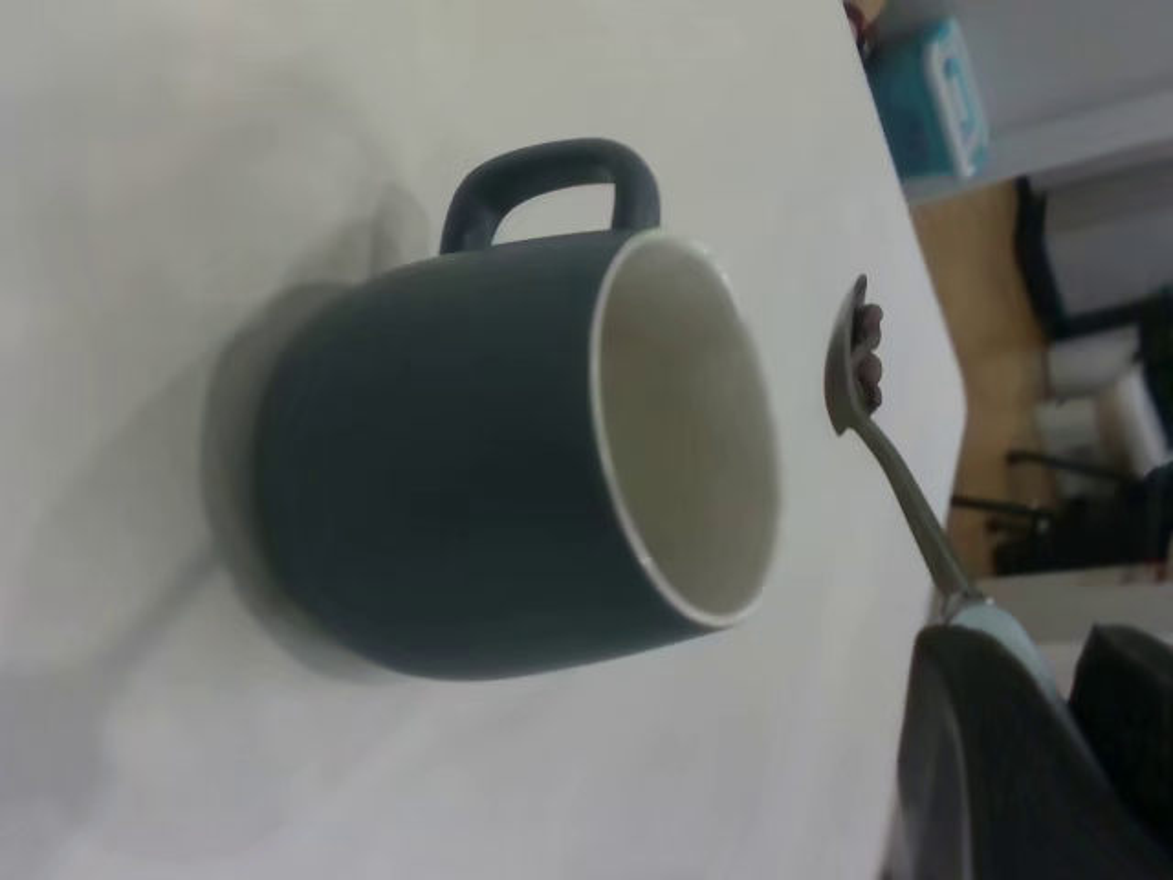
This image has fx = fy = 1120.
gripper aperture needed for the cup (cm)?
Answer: Roughly 11.1 centimetres.
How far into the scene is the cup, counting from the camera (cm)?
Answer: Roughly 20.2 centimetres.
